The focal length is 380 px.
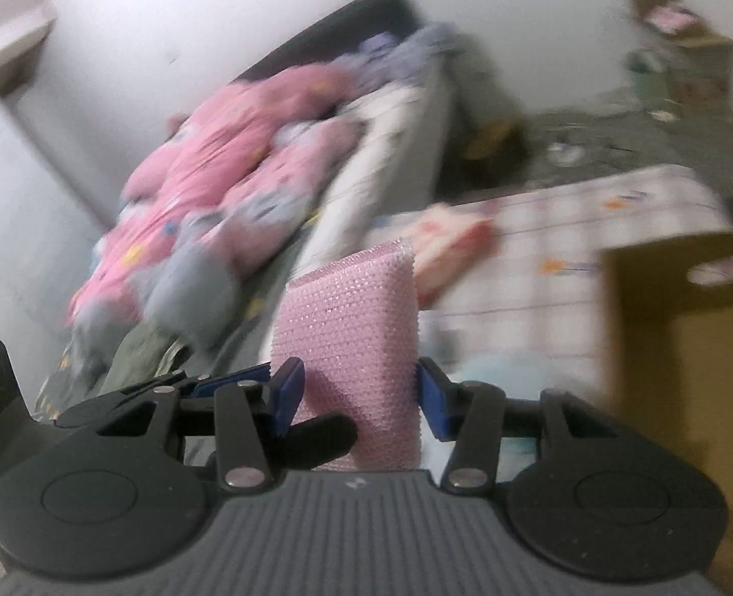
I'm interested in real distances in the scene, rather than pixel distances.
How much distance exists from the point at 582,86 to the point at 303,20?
4.668 feet

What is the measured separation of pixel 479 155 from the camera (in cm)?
126.6

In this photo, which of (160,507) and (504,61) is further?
(504,61)

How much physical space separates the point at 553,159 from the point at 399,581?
1.54m

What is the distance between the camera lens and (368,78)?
124.1 cm

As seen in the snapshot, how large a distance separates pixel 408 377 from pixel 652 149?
148.1 centimetres

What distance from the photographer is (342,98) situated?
1422mm

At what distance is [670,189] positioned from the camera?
38.6 centimetres

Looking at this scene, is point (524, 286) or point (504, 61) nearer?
point (524, 286)

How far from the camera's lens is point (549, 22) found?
115.0cm

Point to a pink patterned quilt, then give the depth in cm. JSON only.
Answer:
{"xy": [229, 181], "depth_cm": 120.2}

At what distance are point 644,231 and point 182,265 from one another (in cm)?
78.9

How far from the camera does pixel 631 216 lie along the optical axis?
0.41 m

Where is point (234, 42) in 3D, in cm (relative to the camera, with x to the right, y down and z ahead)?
(-76.1, -146.5, 169.3)

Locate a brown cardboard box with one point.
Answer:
(681,343)

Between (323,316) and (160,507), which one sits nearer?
(160,507)

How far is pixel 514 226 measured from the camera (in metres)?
0.52

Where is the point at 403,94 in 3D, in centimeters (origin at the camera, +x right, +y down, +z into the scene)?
(12.8, -69.0, 113.5)

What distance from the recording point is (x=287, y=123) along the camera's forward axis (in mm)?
1288
